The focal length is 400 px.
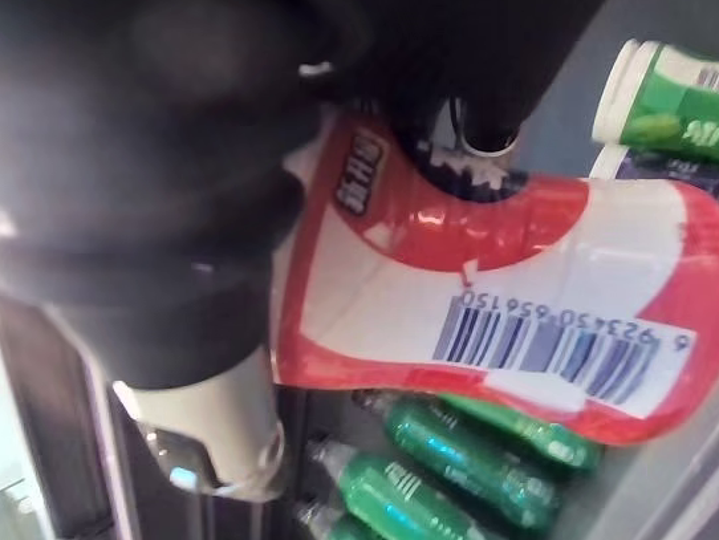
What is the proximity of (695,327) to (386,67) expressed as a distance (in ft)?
0.231

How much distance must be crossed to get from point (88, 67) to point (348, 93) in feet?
0.144

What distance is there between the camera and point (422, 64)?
0.070 metres

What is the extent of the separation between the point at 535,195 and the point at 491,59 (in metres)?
0.026

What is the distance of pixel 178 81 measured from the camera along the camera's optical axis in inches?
1.61

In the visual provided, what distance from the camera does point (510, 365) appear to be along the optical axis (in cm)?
8.0

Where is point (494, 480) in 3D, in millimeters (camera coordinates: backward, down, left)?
(-315, 166, -106)

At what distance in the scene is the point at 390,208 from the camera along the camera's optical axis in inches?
3.06

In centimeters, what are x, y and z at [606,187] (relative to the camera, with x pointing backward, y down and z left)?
(-8.2, -1.6, -4.8)

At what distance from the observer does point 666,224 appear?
77mm

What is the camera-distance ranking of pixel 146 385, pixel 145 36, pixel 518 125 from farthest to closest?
1. pixel 518 125
2. pixel 146 385
3. pixel 145 36

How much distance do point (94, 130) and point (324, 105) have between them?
0.134 ft

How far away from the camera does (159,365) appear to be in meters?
0.059

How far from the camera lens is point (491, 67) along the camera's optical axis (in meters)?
0.072

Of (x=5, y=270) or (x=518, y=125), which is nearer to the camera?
(x=5, y=270)

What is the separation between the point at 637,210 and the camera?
78 millimetres

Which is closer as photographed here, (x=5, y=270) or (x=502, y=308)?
(x=5, y=270)

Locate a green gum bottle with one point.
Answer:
(687, 101)
